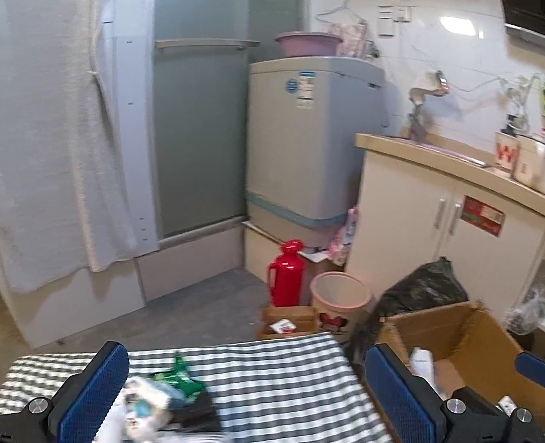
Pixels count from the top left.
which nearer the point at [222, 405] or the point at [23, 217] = point at [222, 405]
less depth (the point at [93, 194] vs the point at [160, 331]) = point at [93, 194]
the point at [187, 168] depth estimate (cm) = 120.9
